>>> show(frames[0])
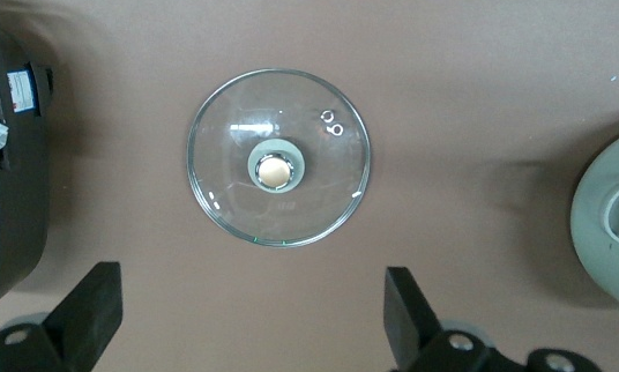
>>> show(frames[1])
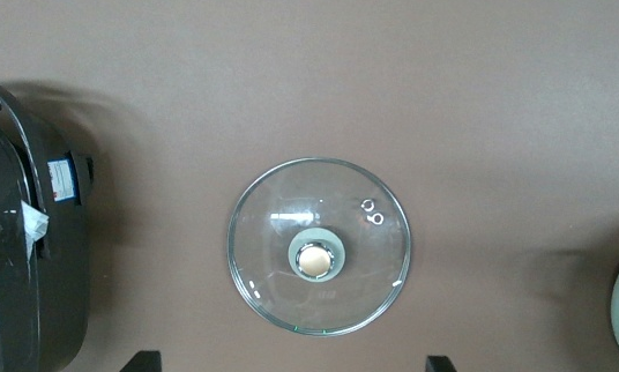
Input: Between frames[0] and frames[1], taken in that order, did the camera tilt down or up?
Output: up
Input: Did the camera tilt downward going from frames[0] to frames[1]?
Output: no
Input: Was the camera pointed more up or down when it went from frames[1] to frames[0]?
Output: down
